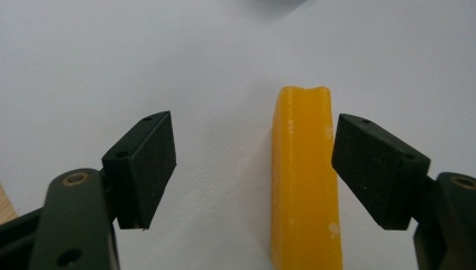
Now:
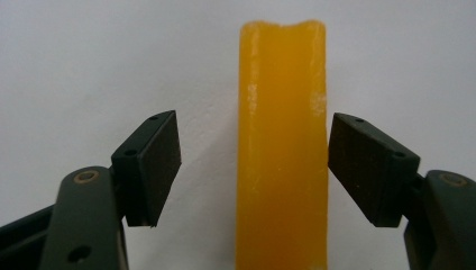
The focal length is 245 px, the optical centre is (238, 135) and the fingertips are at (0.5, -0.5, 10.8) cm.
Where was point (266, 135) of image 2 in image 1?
[298, 150]
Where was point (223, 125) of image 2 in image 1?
[254, 154]
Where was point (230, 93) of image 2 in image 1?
[259, 132]
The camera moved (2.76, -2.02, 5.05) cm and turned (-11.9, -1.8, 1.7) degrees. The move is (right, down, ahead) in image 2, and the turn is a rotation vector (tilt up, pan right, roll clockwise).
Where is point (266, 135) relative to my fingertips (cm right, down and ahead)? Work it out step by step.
Same point in image 1: (298, 150)
Lens distortion: small
Without the rotation = (298, 150) rotated by (11.9, 1.8, -1.7) degrees = (307, 97)
Shift in x = 307 − 266 = 41 px
Pixels from centre = 307 − 238 = 69 px
Depth = (focal length × move right − pixels from centre × move ahead) ÷ shift = (245 × 2.76 − 69 × 5.05) ÷ 41 = (676.2 − 348.45) ÷ 41 = 327.75 ÷ 41 = 8.0 cm
Right of the camera = (x − centre x) × depth ÷ focal length = (266 − 238) × 8.0 ÷ 245 = 0.9 cm
Down from the camera = (y − centre y) × depth ÷ focal length = (135 − 135) × 8.0 ÷ 245 = 0.0 cm
From the fingertips = (right, down, depth) − fingertips = (0.9, 0.0, 8.0) − (0.5, -0.5, 10.8) = (0.4, 0.5, -2.8) cm
Between the fingers? maybe
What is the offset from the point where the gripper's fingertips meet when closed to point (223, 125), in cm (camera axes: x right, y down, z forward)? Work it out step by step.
Same point in image 1: (254, 154)
Lens distortion: small
Without the rotation = (254, 154) rotated by (11.9, 1.8, -1.7) degrees = (262, 102)
Shift in x = 262 − 223 = 39 px
Pixels from centre = 262 − 238 = 24 px
Depth = (focal length × move right − pixels from centre × move ahead) ÷ shift = (245 × 2.76 − 24 × 5.05) ÷ 39 = (676.2 − 121.2) ÷ 39 = 555 ÷ 39 = 14.2 cm
Right of the camera = (x − centre x) × depth ÷ focal length = (223 − 238) × 14.2 ÷ 245 = -0.9 cm
Down from the camera = (y − centre y) × depth ÷ focal length = (125 − 135) × 14.2 ÷ 245 = -0.6 cm
From the fingertips = (right, down, depth) − fingertips = (-0.9, -0.6, 14.2) − (0.5, -0.5, 10.8) = (-1.4, -0.1, 3.4) cm
Between the fingers? no
